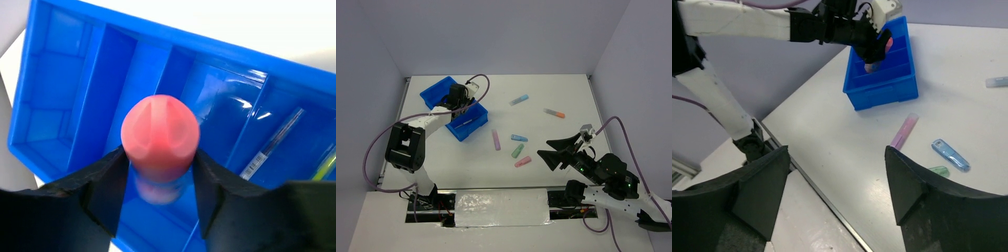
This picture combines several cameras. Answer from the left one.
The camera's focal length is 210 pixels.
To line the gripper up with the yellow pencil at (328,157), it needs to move 14.6 cm to the right.
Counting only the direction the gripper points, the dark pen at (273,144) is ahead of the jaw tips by 2.9 cm.
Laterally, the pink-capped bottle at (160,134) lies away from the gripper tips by 0.2 cm to the right.
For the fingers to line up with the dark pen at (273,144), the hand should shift 10.5 cm to the right.
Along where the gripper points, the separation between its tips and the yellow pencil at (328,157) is 1.2 cm.
